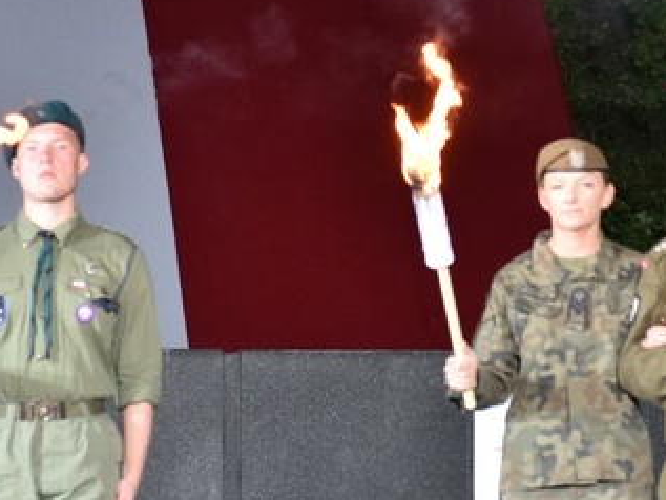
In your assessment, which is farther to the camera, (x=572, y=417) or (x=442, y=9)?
(x=442, y=9)

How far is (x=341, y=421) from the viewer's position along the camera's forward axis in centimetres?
1612

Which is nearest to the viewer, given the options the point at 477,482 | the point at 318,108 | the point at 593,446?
the point at 593,446

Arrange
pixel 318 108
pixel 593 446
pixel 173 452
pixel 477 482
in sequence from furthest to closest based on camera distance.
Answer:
pixel 318 108 > pixel 173 452 > pixel 477 482 > pixel 593 446

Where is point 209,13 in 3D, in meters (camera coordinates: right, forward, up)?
(-0.53, 19.47, 1.02)

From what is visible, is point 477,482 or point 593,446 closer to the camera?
point 593,446

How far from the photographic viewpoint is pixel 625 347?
31.9ft

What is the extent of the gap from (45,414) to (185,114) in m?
9.65

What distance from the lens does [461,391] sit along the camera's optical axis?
9710 millimetres

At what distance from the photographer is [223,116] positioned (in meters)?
19.0

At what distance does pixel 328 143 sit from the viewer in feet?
62.1

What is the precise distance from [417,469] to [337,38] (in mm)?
3876

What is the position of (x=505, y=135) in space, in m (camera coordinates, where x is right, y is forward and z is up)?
(0.74, 19.45, 0.49)

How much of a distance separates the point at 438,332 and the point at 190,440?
6.71ft

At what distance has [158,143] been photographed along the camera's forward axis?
18699 mm

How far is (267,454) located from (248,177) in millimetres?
2827

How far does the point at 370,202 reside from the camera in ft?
61.0

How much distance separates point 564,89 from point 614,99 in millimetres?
566

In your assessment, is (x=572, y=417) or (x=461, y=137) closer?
(x=572, y=417)

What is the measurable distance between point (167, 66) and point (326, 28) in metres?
0.91

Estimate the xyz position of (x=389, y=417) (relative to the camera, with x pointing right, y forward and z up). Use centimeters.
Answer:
(20, 1612, -60)

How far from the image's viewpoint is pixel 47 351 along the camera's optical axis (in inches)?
368

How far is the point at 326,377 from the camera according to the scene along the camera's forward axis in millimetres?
16137
